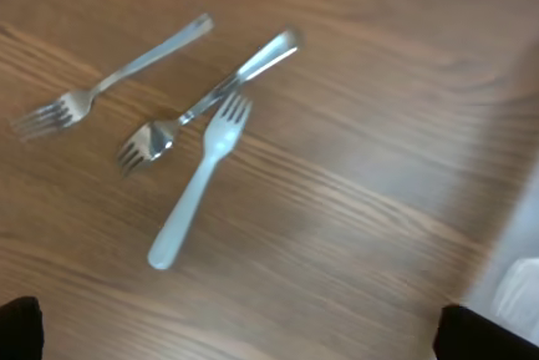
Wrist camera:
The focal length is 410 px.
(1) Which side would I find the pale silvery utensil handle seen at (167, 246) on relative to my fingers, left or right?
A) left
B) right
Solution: A
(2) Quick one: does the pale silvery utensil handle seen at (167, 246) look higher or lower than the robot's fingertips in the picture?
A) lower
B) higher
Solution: B
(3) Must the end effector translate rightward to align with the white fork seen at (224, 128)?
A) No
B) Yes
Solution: A
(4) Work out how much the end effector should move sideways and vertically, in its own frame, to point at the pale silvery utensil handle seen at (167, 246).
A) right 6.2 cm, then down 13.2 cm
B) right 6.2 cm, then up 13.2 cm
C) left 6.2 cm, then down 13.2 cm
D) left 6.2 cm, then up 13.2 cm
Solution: C
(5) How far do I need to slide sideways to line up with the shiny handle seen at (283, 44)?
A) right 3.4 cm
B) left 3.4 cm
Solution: A
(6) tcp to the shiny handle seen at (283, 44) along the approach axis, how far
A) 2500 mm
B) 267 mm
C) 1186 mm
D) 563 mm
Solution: B
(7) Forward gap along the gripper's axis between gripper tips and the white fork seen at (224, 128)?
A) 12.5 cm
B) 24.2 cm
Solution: B
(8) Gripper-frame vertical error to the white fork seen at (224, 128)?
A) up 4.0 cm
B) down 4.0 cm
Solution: B
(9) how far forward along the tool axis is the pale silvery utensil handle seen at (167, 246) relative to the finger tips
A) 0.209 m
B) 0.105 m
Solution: A
